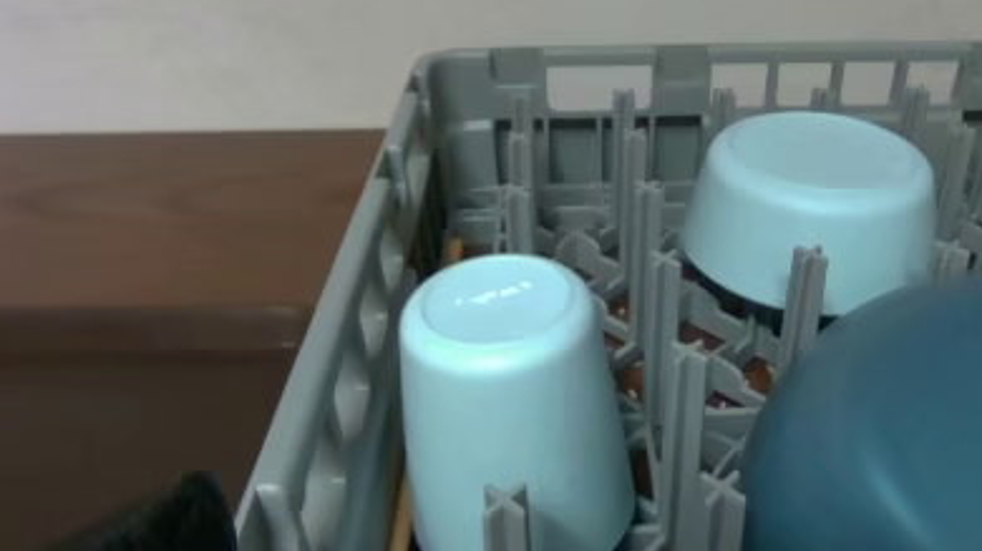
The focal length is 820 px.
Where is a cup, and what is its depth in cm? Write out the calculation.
Position in the image: (509, 403)
Edge pixels: (403, 434), (618, 410)
Apparent span = √((618 − 403)² + (434 − 410)²) = 216 px
Physical span ≈ 6.4 cm
Distance = focal length × physical span / apparent span = 820 × 6.4 / 216 = 24.3 cm
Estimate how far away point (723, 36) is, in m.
0.588
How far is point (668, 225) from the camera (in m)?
0.457
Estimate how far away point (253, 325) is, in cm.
39.4
